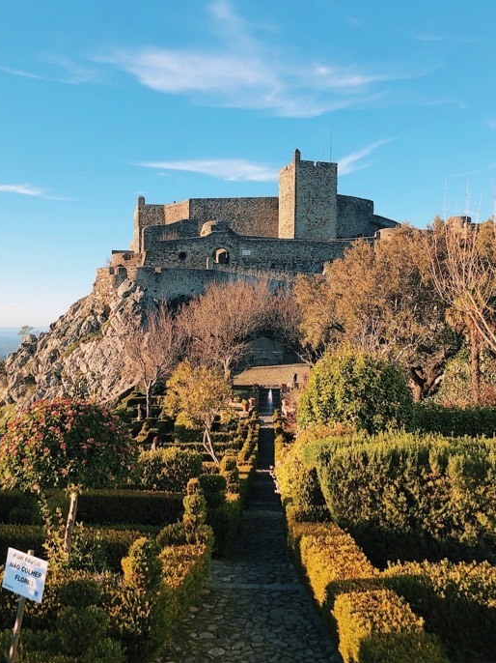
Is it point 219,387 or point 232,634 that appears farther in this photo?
point 219,387

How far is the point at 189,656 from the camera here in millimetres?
5579

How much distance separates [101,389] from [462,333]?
26062 mm

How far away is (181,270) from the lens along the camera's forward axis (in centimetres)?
4260

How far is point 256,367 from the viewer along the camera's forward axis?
39.7m

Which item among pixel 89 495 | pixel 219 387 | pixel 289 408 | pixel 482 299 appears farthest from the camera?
pixel 289 408

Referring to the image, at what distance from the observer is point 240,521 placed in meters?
11.8

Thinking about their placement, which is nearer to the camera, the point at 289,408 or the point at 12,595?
the point at 12,595

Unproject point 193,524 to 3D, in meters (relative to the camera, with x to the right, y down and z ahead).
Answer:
(-0.90, 3.19, 8.22)

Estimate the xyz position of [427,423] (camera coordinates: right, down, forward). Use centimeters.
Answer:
(482, 248, 1352)

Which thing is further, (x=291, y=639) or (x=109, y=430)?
(x=109, y=430)

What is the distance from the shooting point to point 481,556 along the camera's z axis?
779 cm

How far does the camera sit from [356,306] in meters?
23.7

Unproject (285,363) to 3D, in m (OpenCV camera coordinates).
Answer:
(3.01, 2.62, 40.63)

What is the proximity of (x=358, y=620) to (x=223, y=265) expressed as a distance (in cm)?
4080

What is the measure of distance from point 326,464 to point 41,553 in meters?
4.90

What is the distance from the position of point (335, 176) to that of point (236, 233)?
36.6 feet

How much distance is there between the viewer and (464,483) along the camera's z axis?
777 cm

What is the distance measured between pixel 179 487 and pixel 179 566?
6073 mm

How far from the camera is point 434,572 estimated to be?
19.9ft

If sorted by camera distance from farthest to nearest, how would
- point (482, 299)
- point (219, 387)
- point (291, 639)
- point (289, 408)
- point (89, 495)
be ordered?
point (289, 408) → point (219, 387) → point (482, 299) → point (89, 495) → point (291, 639)

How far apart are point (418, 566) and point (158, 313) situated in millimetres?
35589

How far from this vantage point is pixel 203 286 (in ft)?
139
